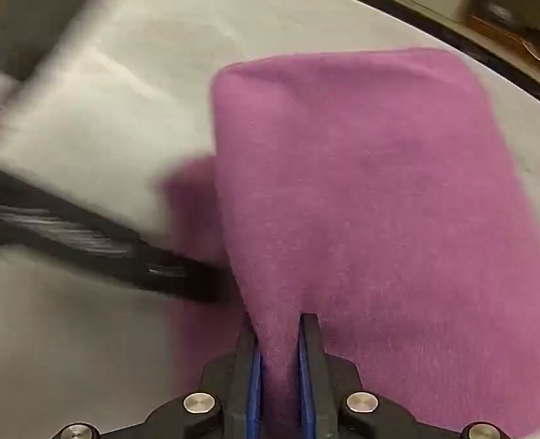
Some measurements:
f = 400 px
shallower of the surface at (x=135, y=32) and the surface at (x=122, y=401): The surface at (x=122, y=401).
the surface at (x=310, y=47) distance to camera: 413 millimetres.
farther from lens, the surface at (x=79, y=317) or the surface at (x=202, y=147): The surface at (x=202, y=147).
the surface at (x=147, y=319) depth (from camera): 216 millimetres.
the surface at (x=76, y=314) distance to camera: 214 millimetres.
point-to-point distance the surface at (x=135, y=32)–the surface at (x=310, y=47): 204 millimetres.
